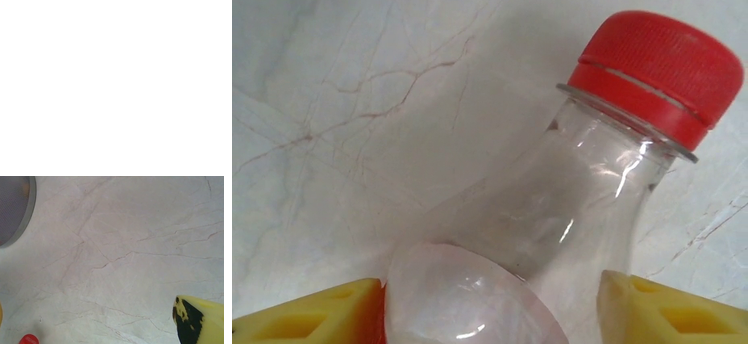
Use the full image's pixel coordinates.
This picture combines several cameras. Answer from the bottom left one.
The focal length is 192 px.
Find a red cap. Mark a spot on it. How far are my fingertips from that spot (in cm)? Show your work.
Where the fingertips would meet: pixel (86, 306), depth ≈ 9.3 cm
Red cap: pixel (29, 342), depth ≈ 30.4 cm
Forward = object depth - fingertip depth = 30.4 - 9.3 = 21.1 cm
Right of the fingertips ≈ -8.9 cm
Down from the fingertips ≈ 13.9 cm
Total distance = sqrt(forward^2 + right^2 + down^2) = sqrt(21.1^2 + (-8.9)^2 + 13.9^2) = 26.8 cm
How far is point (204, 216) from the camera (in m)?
0.220
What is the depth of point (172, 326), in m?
0.220
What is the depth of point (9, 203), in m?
0.347
